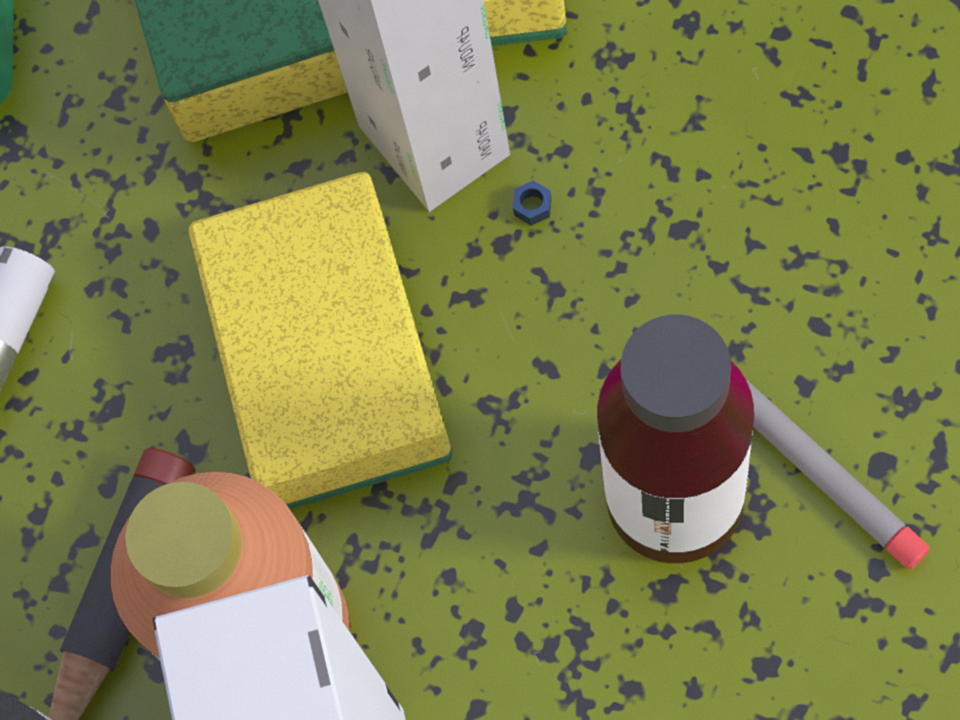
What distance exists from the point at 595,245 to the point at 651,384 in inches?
6.34

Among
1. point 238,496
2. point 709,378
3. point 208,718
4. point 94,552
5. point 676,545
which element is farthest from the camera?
point 94,552

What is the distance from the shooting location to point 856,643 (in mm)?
631

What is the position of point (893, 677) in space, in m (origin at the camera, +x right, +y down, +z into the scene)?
(0.132, 0.101, 0.627)

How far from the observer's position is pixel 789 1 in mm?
716

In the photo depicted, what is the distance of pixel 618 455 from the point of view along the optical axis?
566 mm

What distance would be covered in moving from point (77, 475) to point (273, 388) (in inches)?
3.26

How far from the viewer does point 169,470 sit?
65.5 cm

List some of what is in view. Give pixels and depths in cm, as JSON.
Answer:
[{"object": "bottle", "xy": [675, 440], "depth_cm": 54.9}, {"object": "pen", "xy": [837, 482], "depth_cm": 64.0}]

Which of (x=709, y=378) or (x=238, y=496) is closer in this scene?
(x=709, y=378)

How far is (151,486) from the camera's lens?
2.140 ft

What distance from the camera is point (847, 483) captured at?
640mm

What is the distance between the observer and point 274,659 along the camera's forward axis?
1.527ft

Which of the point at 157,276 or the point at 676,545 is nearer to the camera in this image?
the point at 676,545

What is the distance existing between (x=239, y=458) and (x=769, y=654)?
0.625 feet

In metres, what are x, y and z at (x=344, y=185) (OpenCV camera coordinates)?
(-0.046, -0.060, 0.670)

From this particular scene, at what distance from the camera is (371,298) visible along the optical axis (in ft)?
2.146

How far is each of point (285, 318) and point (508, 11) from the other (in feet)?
0.459
